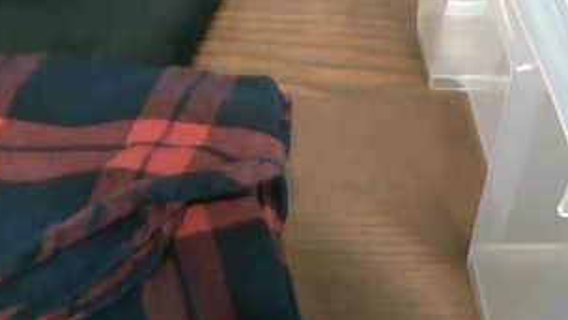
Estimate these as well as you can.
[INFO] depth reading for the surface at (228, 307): 20.2 centimeters
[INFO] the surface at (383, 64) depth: 33.5 centimeters
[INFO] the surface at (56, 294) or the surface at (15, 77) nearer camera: the surface at (56, 294)
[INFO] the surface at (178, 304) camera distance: 20.1 centimeters
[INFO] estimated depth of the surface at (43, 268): 19.6 centimeters
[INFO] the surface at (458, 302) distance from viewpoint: 24.4 centimeters
